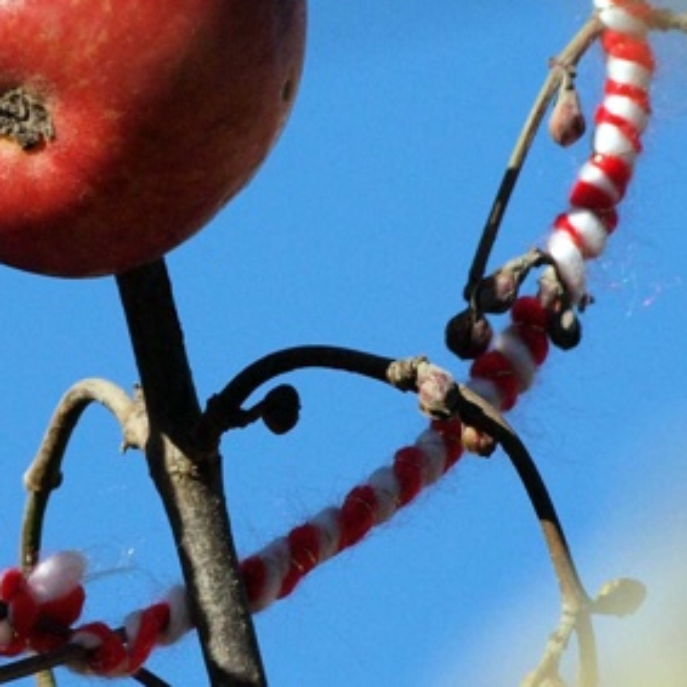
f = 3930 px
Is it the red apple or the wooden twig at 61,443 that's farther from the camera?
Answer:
the wooden twig
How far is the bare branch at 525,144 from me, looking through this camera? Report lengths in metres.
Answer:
~0.500 m
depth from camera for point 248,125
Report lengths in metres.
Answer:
~0.462 m
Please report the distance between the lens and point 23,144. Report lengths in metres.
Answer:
~0.458 m
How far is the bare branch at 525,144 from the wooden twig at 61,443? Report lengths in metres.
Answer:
~0.080 m
